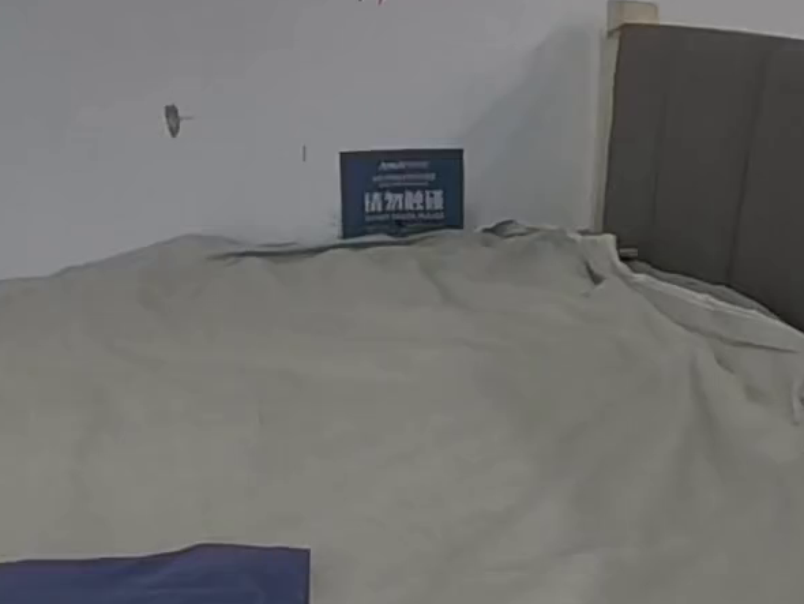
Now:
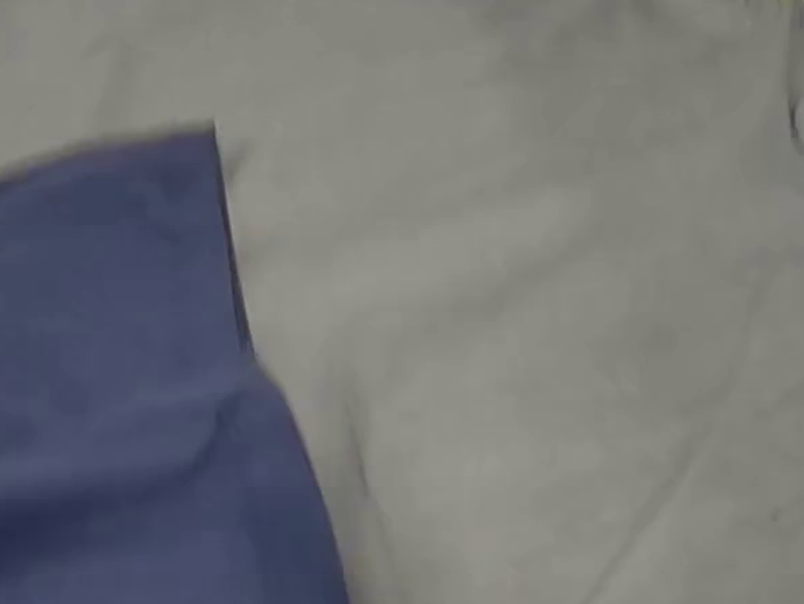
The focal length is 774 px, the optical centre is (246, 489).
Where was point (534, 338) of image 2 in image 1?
out of view
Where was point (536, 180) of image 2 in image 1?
out of view
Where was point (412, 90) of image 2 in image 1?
out of view
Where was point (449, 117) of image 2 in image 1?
out of view
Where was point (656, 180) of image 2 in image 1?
out of view
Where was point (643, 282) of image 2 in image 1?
out of view
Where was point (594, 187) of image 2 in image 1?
out of view
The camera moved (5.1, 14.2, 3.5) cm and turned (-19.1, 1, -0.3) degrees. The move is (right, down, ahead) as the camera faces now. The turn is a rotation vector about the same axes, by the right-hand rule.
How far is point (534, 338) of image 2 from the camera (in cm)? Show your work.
In image 1: out of view, so can't triangulate
Depth: about 24.4 cm
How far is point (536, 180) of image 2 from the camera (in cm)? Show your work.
In image 1: out of view, so can't triangulate
Depth: about 29.2 cm
